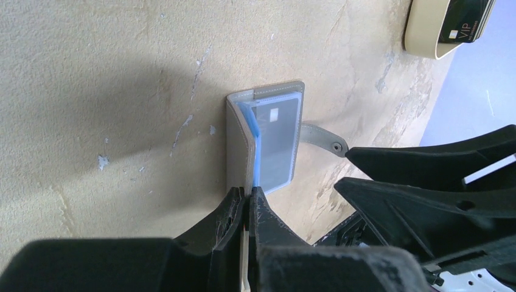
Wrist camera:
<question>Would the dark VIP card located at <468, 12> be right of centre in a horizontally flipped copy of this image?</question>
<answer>no</answer>
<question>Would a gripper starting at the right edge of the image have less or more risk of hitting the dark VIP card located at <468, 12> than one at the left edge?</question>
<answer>more</answer>
